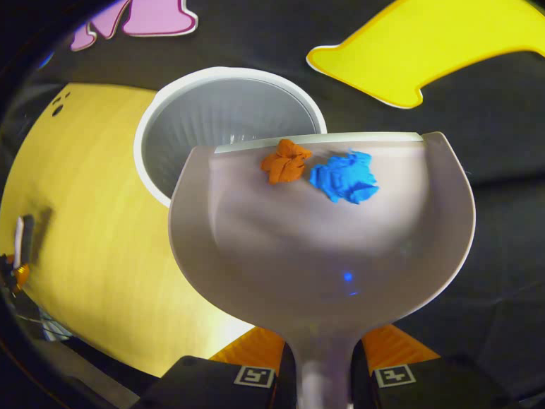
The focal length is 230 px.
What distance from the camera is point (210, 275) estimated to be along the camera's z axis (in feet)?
0.46

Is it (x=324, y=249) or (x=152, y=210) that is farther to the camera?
(x=152, y=210)

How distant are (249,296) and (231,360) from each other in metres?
0.06

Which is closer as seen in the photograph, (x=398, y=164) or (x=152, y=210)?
(x=398, y=164)

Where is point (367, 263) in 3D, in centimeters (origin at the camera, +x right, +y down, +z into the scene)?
(6.5, 4.7, 14.2)

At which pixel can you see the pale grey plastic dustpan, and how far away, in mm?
[322,236], 156 mm

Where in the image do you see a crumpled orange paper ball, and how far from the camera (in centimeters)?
(286,160), 16.6 centimeters

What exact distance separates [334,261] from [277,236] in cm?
4.5

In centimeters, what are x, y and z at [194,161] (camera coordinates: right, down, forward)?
(-6.7, -4.0, 17.9)

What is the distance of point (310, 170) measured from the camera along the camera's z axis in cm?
16.8

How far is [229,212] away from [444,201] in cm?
16.6

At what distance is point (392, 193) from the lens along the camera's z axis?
151 mm

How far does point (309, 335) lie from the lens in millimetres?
96

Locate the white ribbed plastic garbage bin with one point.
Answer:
(222,119)

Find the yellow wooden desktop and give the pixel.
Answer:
[80,222]

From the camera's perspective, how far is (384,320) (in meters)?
0.10

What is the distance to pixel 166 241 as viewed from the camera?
377 millimetres

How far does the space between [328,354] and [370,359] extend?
0.02m

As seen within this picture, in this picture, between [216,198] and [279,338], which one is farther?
[216,198]

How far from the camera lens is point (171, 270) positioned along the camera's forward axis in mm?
367

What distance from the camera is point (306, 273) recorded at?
14.9 cm

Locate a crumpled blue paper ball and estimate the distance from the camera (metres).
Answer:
[345,176], 0.153 metres
